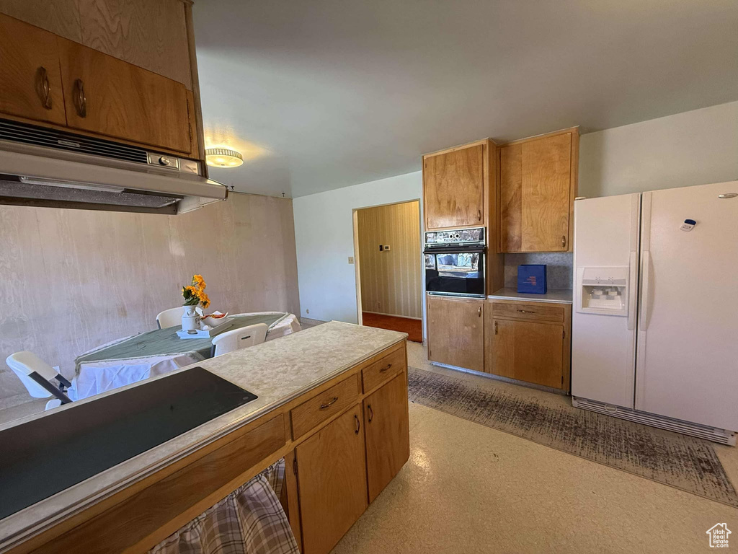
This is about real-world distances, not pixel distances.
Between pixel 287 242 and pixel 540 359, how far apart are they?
427 centimetres

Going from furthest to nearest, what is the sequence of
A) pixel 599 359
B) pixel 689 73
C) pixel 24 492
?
pixel 599 359
pixel 689 73
pixel 24 492

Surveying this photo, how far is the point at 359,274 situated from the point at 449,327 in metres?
1.96

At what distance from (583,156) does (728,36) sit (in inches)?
49.2

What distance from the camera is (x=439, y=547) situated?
1.34 meters

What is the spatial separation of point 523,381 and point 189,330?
2.99 meters

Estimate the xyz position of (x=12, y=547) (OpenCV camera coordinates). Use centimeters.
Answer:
(-66, 50, 54)

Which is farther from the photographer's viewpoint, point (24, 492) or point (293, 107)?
point (293, 107)

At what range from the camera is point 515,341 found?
267 cm

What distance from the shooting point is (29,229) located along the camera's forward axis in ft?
9.30

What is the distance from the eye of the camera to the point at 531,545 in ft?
4.38

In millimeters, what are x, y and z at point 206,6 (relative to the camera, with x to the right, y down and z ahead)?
(-672, -1117, 1195)

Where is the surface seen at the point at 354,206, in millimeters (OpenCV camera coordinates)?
(-214, -1072, 4406)

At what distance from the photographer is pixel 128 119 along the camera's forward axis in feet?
3.76

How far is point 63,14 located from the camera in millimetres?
1026

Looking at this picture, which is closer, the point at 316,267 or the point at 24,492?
the point at 24,492

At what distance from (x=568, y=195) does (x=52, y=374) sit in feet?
13.7

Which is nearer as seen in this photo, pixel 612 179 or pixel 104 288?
pixel 612 179

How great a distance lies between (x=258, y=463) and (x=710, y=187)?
290 cm

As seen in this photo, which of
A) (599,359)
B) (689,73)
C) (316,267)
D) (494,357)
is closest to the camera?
(689,73)

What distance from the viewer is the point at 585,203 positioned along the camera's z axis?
218cm

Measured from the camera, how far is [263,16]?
1242 mm

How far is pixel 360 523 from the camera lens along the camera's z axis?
4.83 ft
